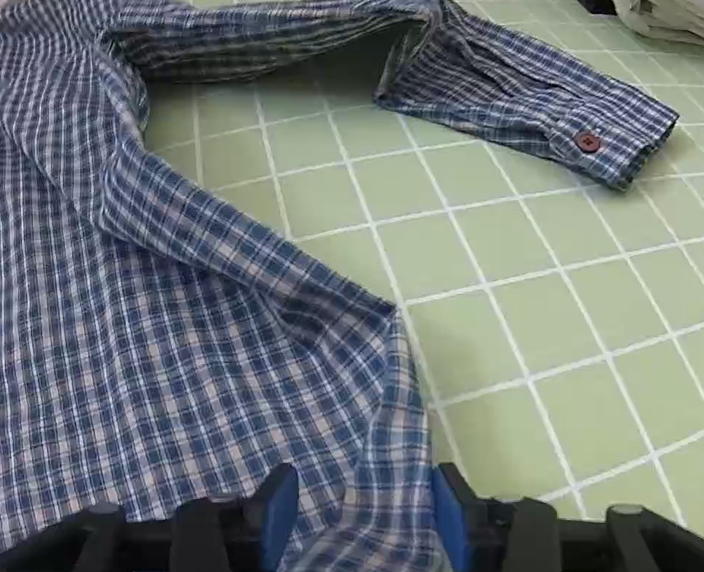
Prompt: i need the depth for the green grid mat at pixel (x=614, y=301)
A: 229 millimetres
B: 400 millimetres
Response: A

Prompt: Depth check: is the blue plaid shirt at pixel (x=14, y=241) in front of the spot at (x=98, y=378) from the camera's point of view?
A: No
B: Yes
Response: A

Prompt: Camera distance of the spot at (x=294, y=173)?
A: 426 millimetres
B: 184 millimetres
C: 280 millimetres
Response: C

Prompt: Give the depth of the spot at (x=484, y=383) relative to the camera.
A: 107 millimetres
B: 207 millimetres
Response: B

Prompt: I'm checking: the spot at (x=607, y=191) further than 400 millimetres from the camera?
A: Yes
B: No
Response: B

